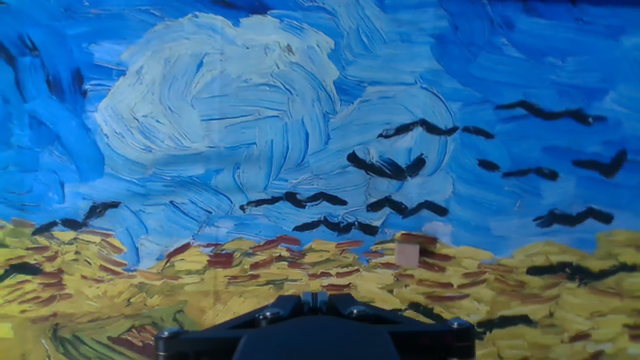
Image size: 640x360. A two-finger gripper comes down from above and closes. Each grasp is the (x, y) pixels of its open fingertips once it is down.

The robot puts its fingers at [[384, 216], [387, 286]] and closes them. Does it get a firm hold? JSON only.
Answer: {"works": false, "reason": "slips"}

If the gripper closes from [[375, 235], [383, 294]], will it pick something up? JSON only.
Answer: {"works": false, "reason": "misses"}

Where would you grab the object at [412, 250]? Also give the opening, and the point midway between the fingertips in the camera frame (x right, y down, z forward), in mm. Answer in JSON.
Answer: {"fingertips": [[382, 250], [427, 252]], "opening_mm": 41, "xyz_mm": [75, 69, 412]}

